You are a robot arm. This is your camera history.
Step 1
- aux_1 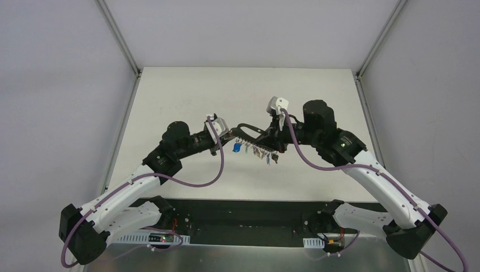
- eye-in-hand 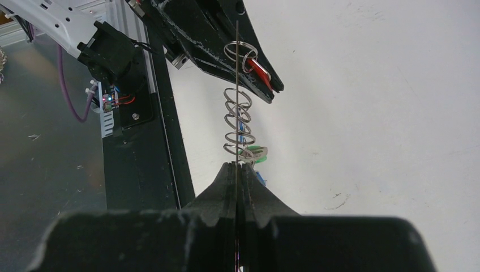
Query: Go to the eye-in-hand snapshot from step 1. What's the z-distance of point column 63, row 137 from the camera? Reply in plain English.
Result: Close to 51.1 cm.
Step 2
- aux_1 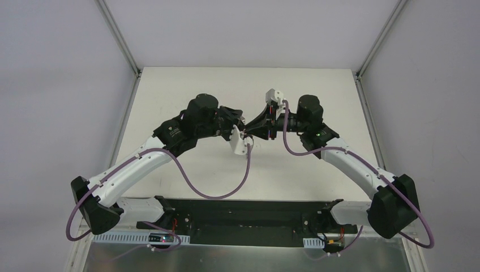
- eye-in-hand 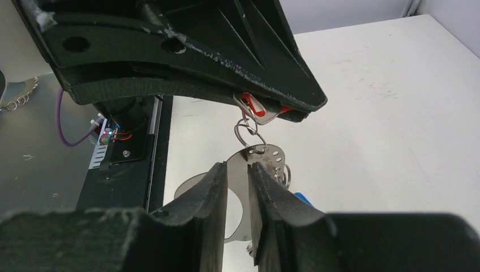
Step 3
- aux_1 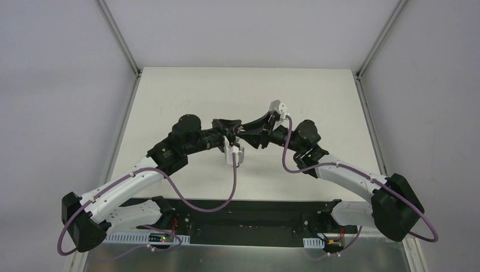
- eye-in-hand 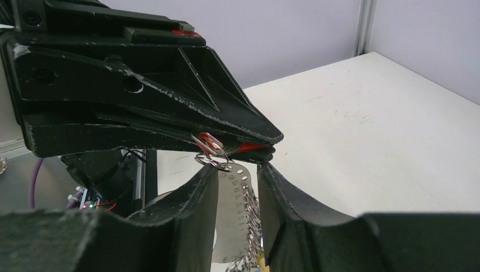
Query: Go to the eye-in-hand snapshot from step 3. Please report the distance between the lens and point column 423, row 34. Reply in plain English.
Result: 58.6 cm from the camera.
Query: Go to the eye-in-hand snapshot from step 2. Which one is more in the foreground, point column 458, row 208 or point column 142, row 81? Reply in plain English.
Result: It's point column 142, row 81.
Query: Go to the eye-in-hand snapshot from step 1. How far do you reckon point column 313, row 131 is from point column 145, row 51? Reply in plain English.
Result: Best guess: 42.0 cm.
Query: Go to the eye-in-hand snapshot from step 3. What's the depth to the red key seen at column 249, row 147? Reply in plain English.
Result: It's 14.2 cm away.
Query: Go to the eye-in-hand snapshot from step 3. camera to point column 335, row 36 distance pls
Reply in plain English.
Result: I'd estimate 74.2 cm.
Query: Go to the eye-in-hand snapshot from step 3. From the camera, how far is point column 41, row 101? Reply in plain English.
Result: Maybe 11.4 cm.
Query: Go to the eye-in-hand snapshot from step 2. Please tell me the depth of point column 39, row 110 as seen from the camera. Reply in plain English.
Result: Looks like 62.7 cm.
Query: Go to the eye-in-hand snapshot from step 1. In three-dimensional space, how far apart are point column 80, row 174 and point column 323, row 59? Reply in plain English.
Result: 53.9 cm
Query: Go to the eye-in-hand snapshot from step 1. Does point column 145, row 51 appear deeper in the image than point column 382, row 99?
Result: Yes.
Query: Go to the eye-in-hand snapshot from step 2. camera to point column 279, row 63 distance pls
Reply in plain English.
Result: 12.6 cm from the camera.
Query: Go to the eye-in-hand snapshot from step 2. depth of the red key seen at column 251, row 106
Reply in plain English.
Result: About 12.6 cm from the camera.
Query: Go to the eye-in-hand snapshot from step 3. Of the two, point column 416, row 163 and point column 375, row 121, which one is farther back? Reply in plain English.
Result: Point column 375, row 121, by depth.
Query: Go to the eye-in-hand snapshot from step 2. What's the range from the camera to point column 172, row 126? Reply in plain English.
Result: Roughly 53.5 cm.
